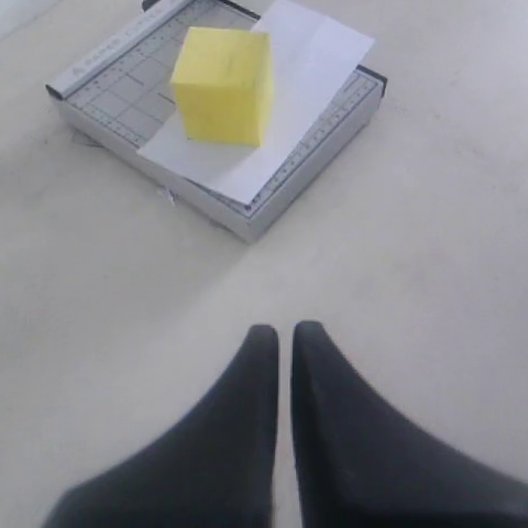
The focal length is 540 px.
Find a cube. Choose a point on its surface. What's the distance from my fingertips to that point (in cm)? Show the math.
Where the fingertips would meet: at (291, 383), depth ≈ 12.0 cm
Cube: at (223, 83), depth ≈ 35.6 cm
Forward = object depth − fingertip depth = 35.6 − 12.0 = 23.6 cm
Right of the fingertips ≈ -4.1 cm
Down from the fingertips ≈ -13.5 cm
Distance = √(forward² + right² + down²) = √(23.6² + (-4.1)² + (-13.5)²) = 27.5 cm
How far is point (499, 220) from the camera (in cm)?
39.6
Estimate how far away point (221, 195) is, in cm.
38.3
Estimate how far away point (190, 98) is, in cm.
36.9
